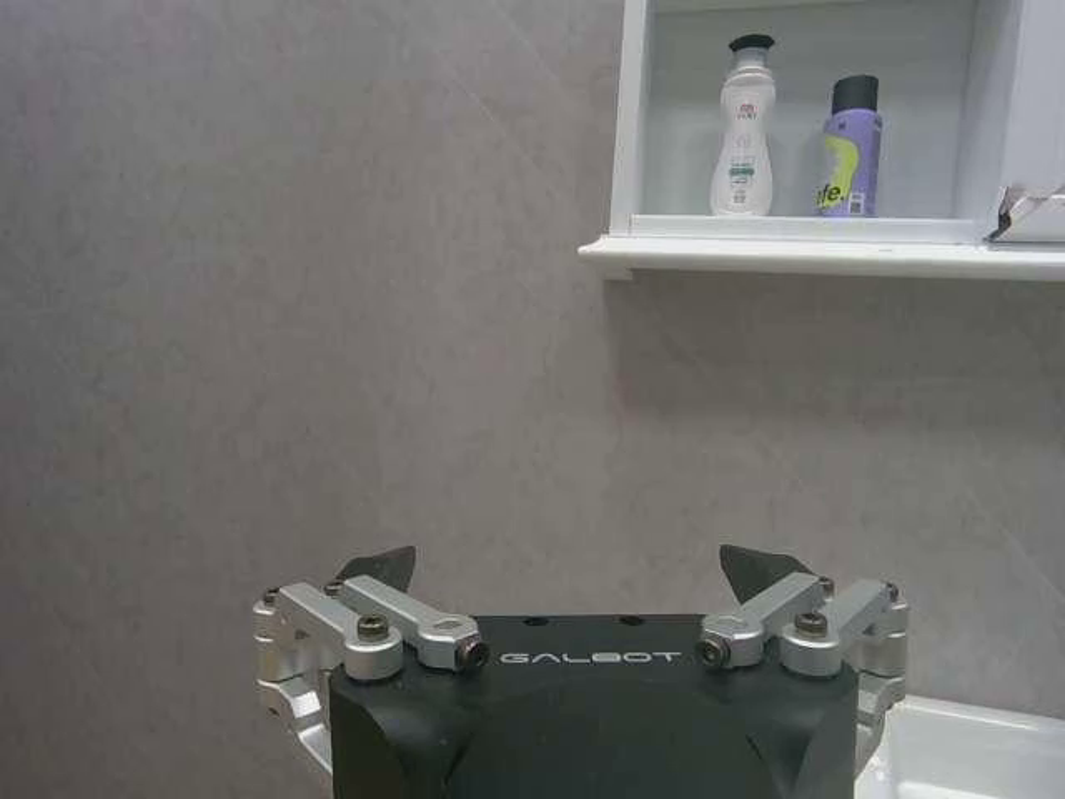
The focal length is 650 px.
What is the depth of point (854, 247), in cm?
47.5
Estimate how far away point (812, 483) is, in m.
0.59
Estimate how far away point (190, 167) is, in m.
0.74
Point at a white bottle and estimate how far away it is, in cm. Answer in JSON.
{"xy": [741, 190], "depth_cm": 52.0}
